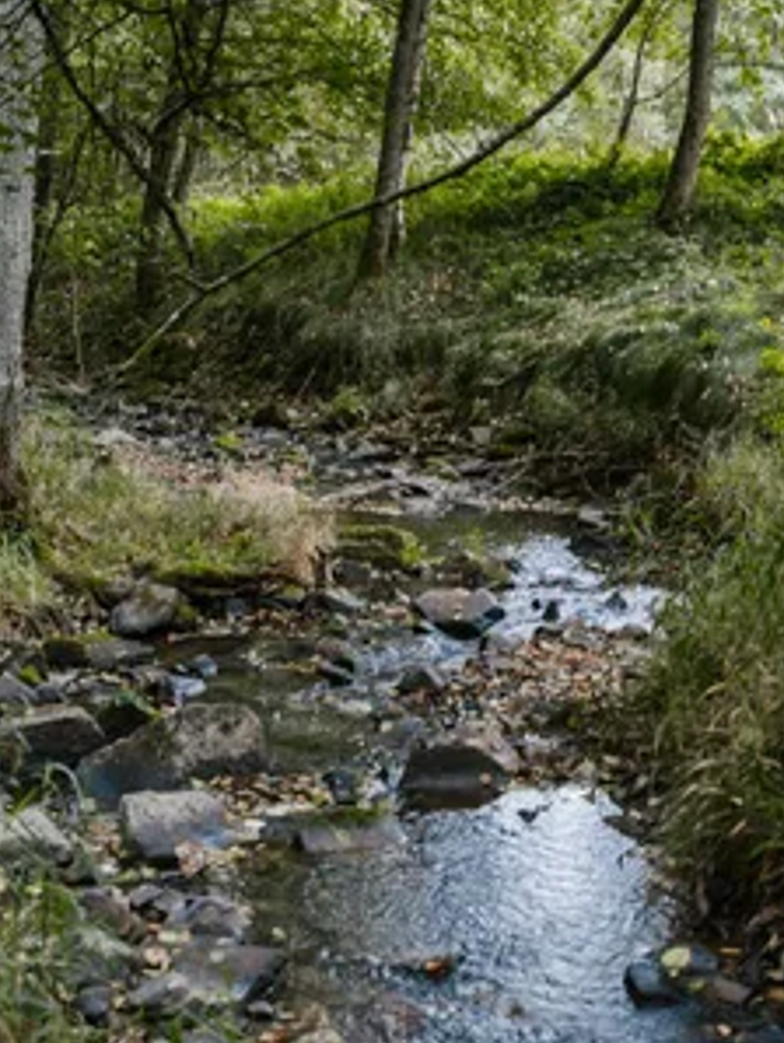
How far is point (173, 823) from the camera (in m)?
5.531
